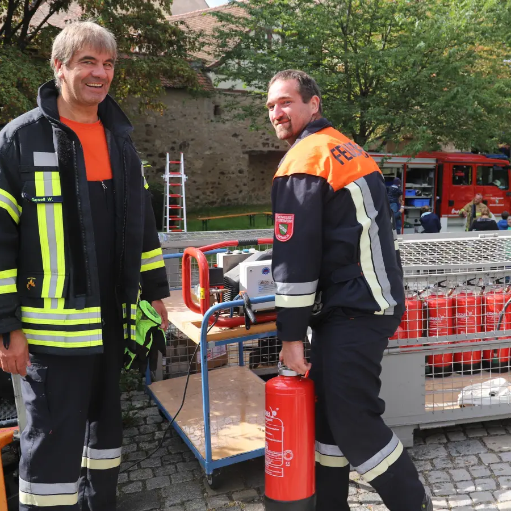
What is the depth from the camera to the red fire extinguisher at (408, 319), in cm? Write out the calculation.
Opposite edges: (416, 294), (399, 339)
Actual span parallel to the image plane ≈ 30.0 cm
Apparent span = √((416 - 399)² + (339 - 294)²) = 48 px
Focal length ≈ 660 px
Depth = focal length × actual span / apparent span = 660 × 30.0 / 48 = 412.5 cm
